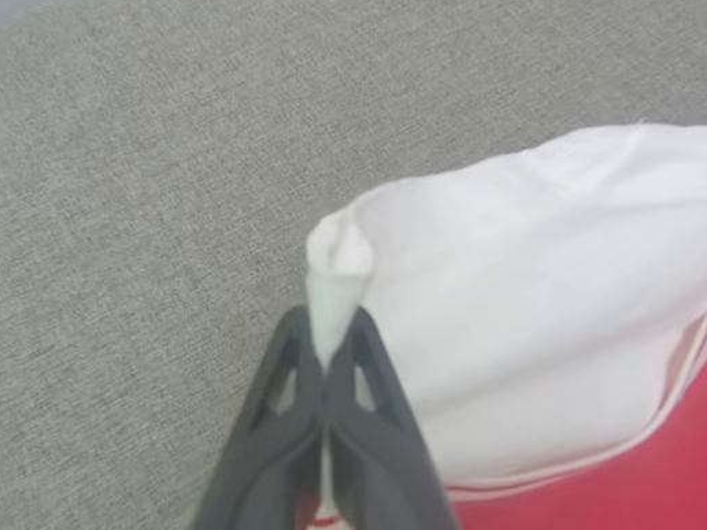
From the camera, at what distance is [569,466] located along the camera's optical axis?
0.189m

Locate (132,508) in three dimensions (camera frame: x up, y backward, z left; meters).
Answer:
(-0.064, -0.174, 0.058)

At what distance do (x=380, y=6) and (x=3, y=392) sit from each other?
7.81 inches

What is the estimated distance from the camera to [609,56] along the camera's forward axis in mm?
269

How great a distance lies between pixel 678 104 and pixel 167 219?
0.196 meters

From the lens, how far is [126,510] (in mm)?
174

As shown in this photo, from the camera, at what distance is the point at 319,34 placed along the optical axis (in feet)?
0.861

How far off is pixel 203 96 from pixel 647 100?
0.168 meters

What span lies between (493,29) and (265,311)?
153 millimetres

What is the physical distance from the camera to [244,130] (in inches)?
9.25

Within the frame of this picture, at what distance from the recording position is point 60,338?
7.62 inches

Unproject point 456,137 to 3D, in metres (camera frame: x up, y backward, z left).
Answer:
(0.045, -0.240, -0.037)

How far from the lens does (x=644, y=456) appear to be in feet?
0.640

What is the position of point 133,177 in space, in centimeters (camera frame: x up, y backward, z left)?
(2.9, -22.3, 7.3)

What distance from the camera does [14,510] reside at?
17.1 centimetres

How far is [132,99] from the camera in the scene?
0.791ft

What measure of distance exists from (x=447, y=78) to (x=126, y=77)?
0.119 meters
